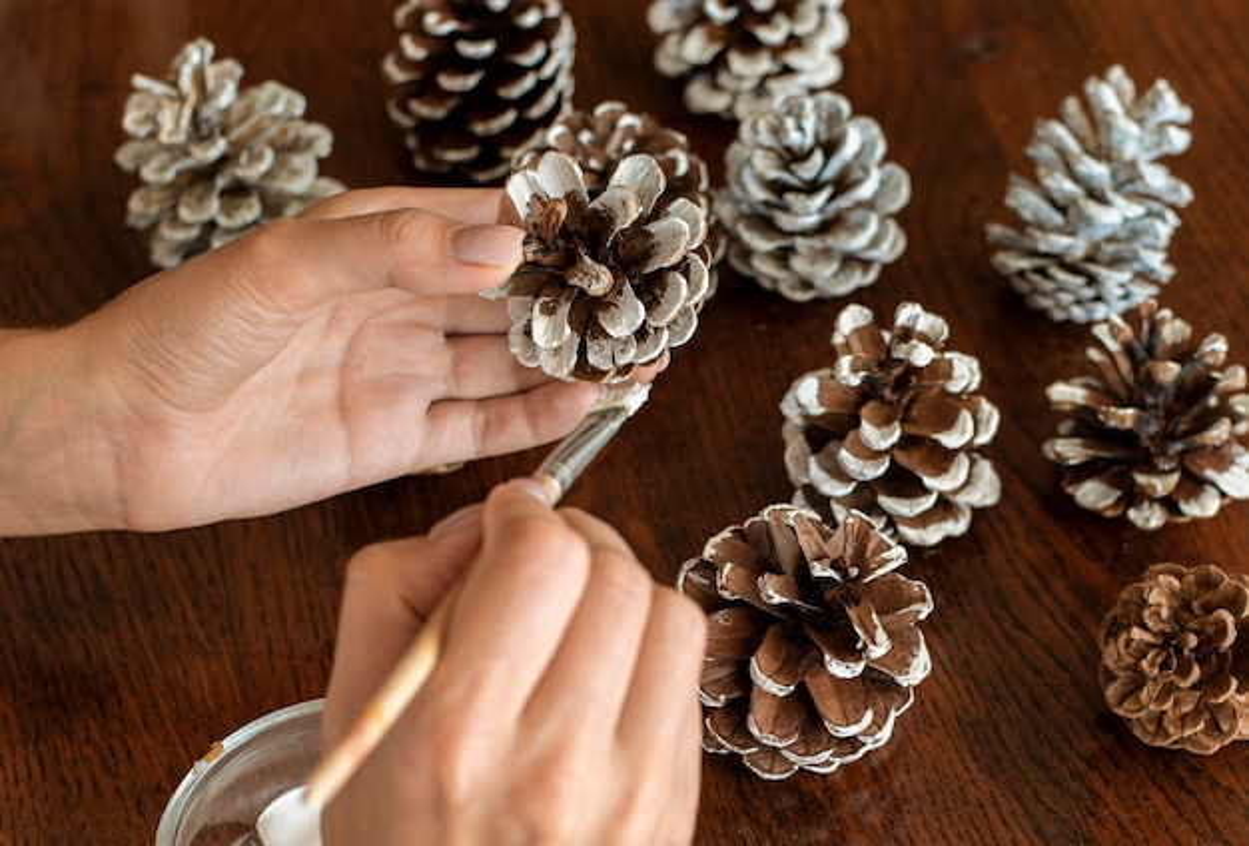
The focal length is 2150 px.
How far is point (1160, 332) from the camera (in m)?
0.58
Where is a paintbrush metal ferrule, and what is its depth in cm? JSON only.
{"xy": [589, 439], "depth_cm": 55.0}
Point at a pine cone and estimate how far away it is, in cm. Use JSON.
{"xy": [805, 639], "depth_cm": 53.6}
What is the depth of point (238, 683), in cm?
56.3
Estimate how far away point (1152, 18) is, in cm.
70.2
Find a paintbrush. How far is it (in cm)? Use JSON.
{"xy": [435, 621], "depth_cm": 44.5}
